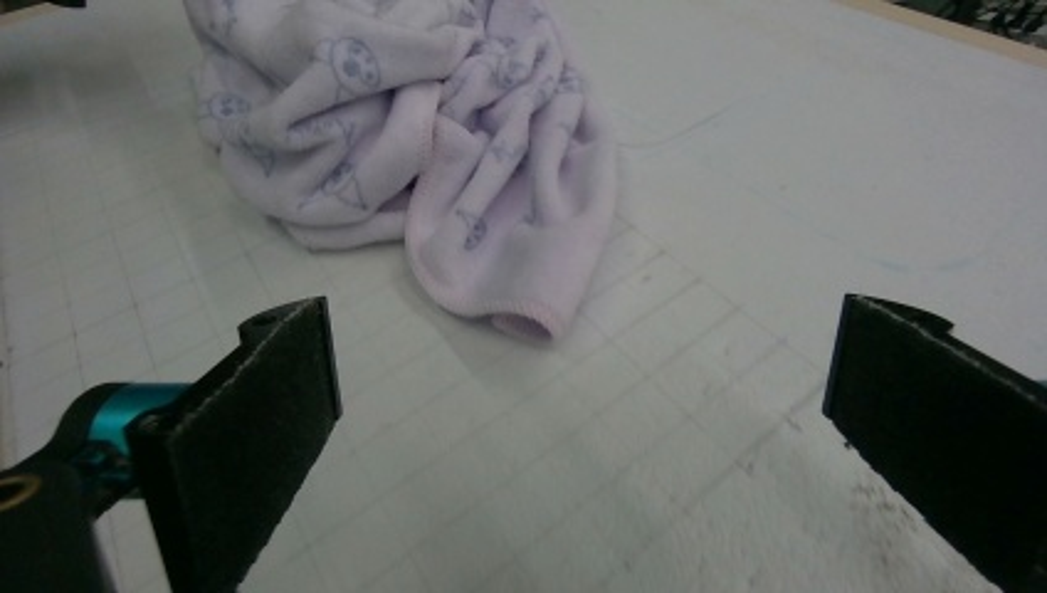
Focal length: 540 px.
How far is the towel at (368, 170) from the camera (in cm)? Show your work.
Physical size: about 16.9 cm
Opposite edges: (223, 170), (613, 170)
Size in the image = 613 - 223 = 390 px
Distance = focal length * physical size / size in the image = 540 * 16.9 / 390 = 23.4 cm
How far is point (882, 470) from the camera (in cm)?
8.0
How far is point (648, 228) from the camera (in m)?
0.232
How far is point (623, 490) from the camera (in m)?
0.160
